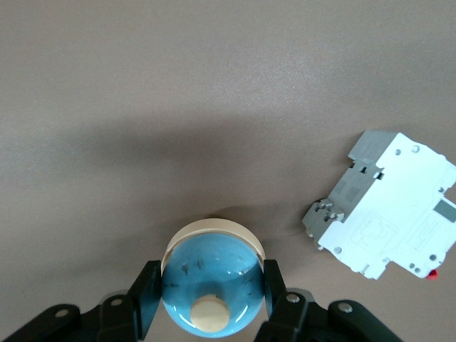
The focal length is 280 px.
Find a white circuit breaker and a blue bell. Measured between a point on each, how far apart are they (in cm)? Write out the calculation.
White circuit breaker: pixel (388, 206), depth ≈ 14.7 cm
Blue bell: pixel (212, 281), depth ≈ 13.0 cm
Difference across the image ≈ 9.9 cm
Depth difference = 14.7 − 13.0 = 1.7 cm
Total distance = √(difference across the image² + depth difference²) = √(9.9² + 1.7²) = 10.0 cm
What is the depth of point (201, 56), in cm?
16.3
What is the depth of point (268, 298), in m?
0.13
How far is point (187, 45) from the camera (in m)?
0.16
